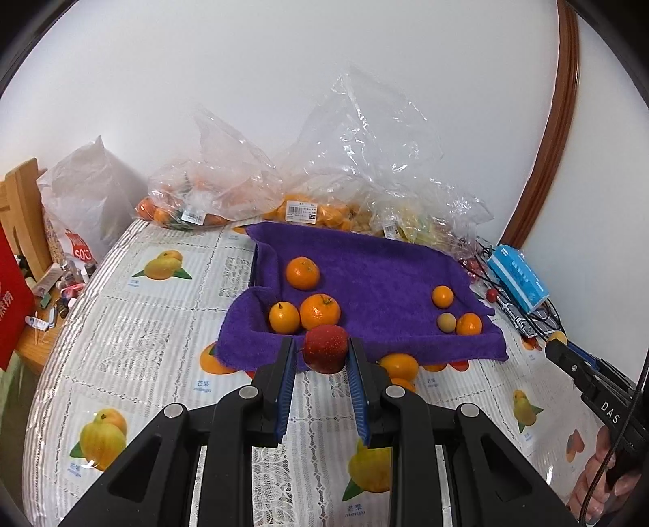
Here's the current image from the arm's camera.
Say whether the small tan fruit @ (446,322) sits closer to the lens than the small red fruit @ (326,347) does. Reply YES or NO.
NO

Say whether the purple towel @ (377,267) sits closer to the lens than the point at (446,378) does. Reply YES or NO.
NO

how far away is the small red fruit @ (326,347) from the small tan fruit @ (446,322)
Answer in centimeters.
25.7

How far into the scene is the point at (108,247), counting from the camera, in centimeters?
36.7

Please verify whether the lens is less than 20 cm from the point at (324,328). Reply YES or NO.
YES

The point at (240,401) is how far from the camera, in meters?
0.072

